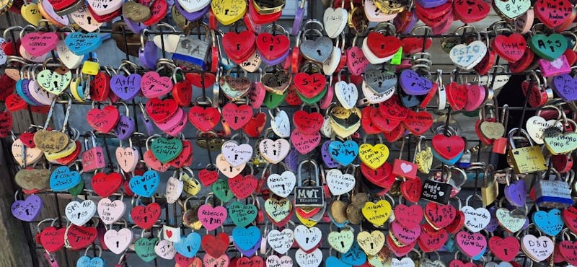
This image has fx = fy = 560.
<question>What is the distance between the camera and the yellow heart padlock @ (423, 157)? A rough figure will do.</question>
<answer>Roughly 780 millimetres from the viewpoint.</answer>
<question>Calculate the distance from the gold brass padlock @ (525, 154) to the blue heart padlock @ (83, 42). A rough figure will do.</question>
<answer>About 604 millimetres, straight-line.</answer>
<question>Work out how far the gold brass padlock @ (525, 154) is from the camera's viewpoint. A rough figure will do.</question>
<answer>The camera is 772 millimetres from the gold brass padlock @ (525, 154).</answer>
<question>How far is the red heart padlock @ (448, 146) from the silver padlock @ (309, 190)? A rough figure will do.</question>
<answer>About 198 millimetres, straight-line.</answer>
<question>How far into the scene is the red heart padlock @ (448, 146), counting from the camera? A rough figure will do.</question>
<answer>Roughly 757 millimetres.</answer>
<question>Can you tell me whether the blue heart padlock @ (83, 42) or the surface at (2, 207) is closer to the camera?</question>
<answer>Should be the blue heart padlock @ (83, 42).</answer>
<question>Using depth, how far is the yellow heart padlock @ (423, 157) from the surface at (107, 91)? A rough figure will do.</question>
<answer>Around 436 millimetres.</answer>
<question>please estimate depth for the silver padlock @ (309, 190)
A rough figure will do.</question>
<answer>Roughly 786 millimetres.</answer>
